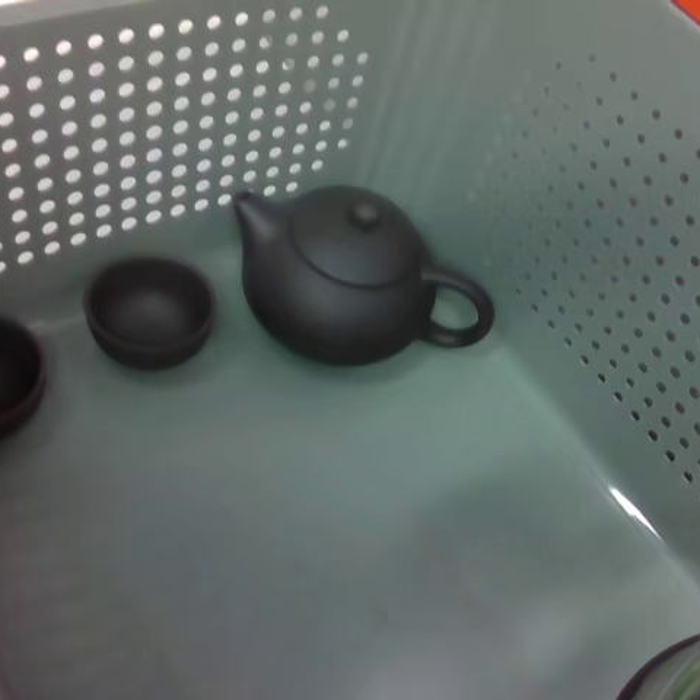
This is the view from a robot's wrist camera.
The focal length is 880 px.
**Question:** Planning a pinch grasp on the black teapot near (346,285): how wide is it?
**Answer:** The black teapot near (346,285) is approximately 8.2cm in width.

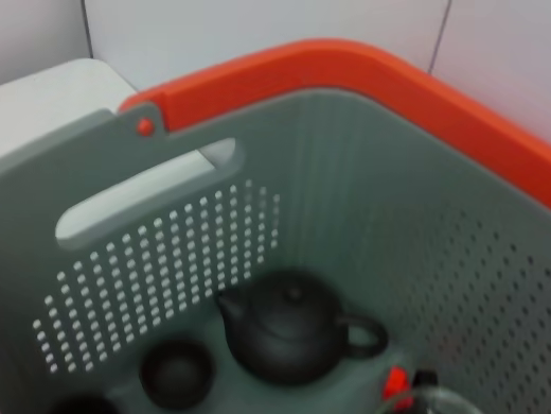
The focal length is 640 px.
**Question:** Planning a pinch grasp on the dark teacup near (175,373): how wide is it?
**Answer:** The dark teacup near (175,373) is approximately 4.4cm in width.

